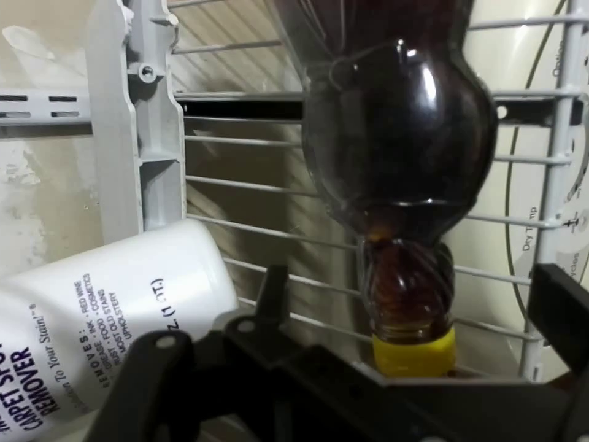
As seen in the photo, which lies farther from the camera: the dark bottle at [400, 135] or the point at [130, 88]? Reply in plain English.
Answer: That would be the point at [130, 88].
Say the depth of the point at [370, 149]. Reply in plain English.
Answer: 15.5 cm.
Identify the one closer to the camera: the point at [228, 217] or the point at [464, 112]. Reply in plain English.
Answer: The point at [464, 112] is closest.
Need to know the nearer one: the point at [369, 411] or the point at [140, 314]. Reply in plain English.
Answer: The point at [369, 411] is closest.
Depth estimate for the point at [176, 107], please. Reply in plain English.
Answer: Estimated at 27.3 cm.
